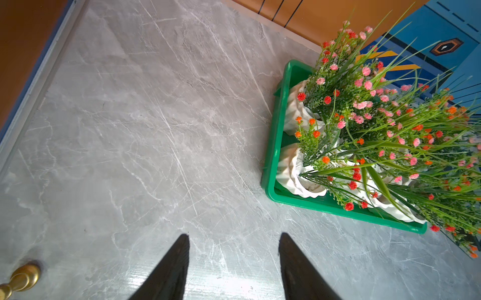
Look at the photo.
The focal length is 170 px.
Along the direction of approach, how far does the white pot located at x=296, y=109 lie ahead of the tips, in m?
0.228 m
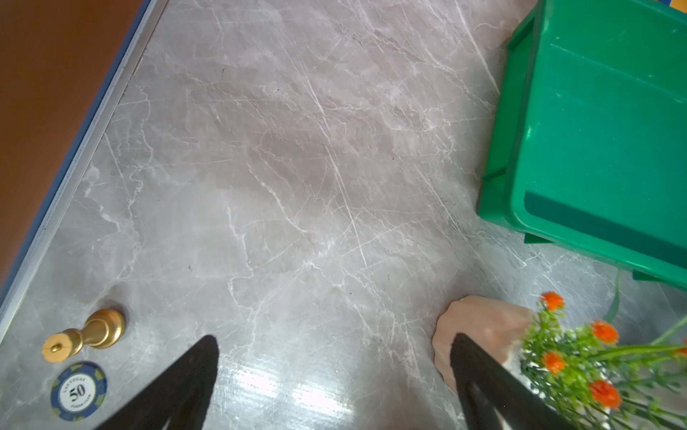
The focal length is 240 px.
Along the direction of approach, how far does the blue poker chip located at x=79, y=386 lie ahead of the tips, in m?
0.052 m
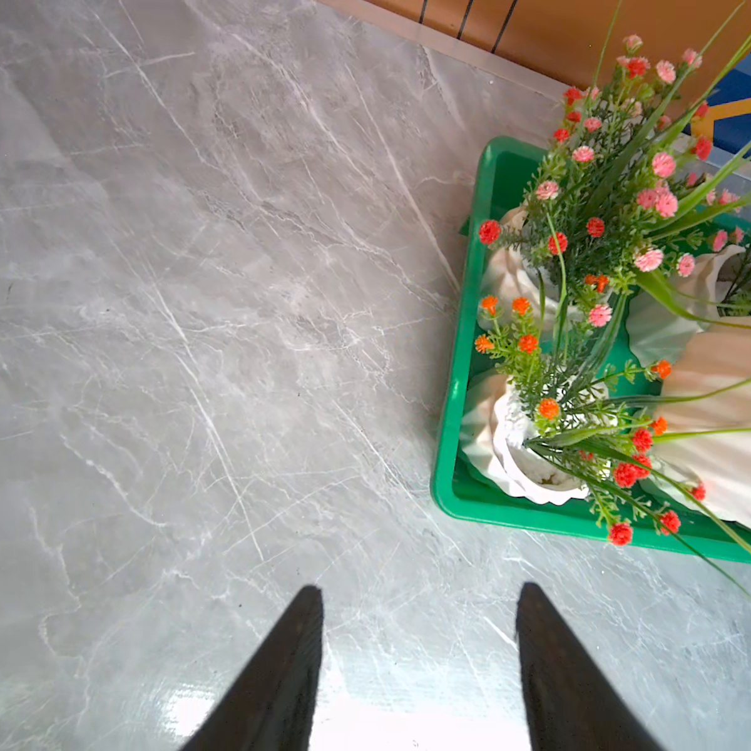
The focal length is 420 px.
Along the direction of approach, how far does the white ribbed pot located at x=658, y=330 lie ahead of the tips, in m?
0.248 m
